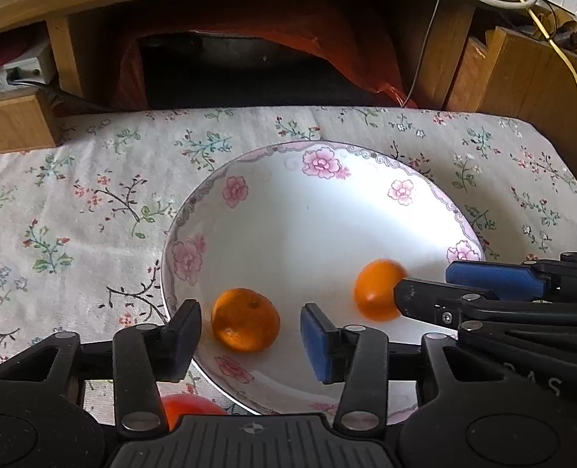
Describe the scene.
A white plate with a pink floral rim sits on a floral-patterned surface, holding two round orange items that look like small citrus fruits. Black gripper parts cover the bottom and right of the view, and a shiny red-orange object peeks out at the bottom. Behind the surface there are wooden pieces, a dark opening with reddish fabric, and some cables.
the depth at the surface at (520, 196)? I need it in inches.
10.9 inches
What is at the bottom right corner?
It's a black mechanical part, likely part of the gripper.
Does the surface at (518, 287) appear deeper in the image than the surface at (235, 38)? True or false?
False
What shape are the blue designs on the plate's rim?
They're pink flowers, not blue.
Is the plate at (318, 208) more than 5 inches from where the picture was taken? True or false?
True
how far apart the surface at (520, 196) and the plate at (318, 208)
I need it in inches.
7.3 inches
